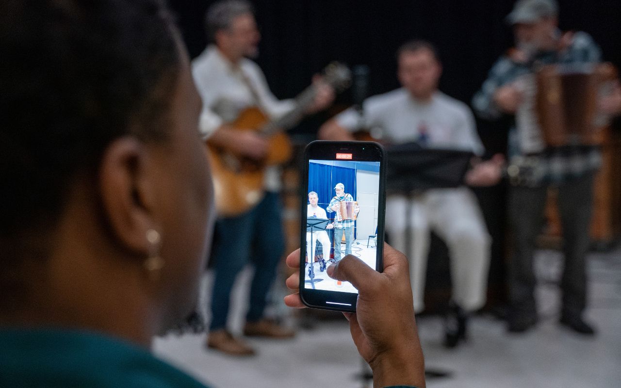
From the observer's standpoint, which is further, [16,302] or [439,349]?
[439,349]

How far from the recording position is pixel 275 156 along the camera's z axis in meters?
2.64

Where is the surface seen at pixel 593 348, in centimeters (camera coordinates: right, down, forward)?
(133, 73, 255)

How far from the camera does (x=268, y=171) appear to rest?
2.64 metres

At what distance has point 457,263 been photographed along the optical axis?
2.67 metres

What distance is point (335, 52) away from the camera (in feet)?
18.4

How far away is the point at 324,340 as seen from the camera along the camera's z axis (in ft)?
8.90

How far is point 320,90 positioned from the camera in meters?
2.74

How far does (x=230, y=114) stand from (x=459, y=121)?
3.99ft

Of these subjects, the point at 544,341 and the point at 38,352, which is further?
the point at 544,341

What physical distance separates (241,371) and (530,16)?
227 cm

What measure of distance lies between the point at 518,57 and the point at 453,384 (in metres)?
1.74

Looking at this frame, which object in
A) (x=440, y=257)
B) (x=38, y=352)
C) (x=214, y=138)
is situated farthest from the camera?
(x=440, y=257)

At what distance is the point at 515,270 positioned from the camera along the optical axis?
9.46 feet

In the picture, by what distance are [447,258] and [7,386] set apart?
284 cm

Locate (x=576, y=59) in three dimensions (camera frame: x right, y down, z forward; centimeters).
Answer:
(138, -70, 280)

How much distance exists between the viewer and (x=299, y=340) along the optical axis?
106 inches

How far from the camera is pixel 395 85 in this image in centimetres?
566

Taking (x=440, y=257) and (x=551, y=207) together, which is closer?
(x=440, y=257)

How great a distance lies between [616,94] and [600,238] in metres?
2.91

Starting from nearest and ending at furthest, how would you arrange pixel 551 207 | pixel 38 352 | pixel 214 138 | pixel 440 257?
pixel 38 352 → pixel 214 138 → pixel 440 257 → pixel 551 207

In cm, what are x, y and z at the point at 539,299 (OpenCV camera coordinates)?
(150, 69, 353)

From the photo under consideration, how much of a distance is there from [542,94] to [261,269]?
1675 millimetres
